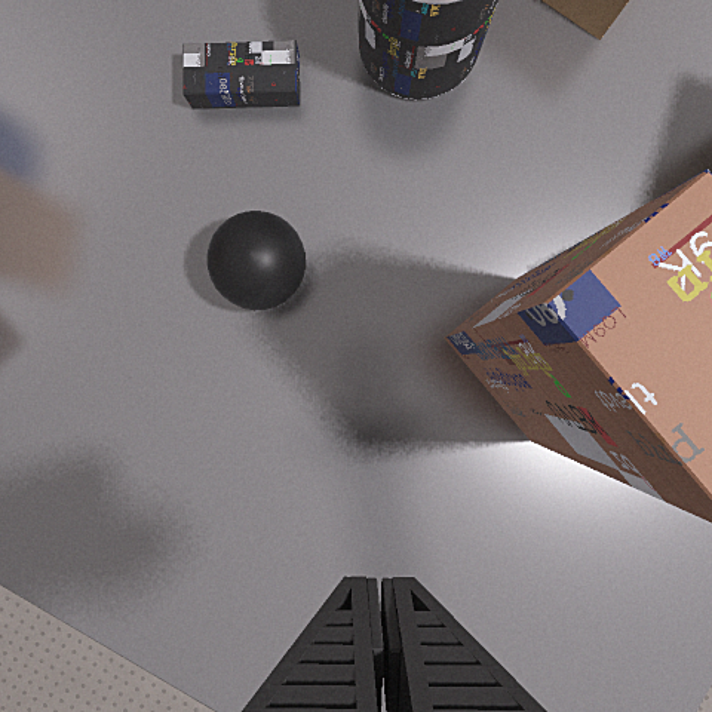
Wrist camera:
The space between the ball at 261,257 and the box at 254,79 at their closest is 0.073 metres.
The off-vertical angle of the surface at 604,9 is 0 deg.
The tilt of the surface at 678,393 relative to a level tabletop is 0 deg.
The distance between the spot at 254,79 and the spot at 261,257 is 0.116 metres.
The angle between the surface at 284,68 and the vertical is 90 deg.
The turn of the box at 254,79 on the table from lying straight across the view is 0 deg.
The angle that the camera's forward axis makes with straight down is 1 deg.
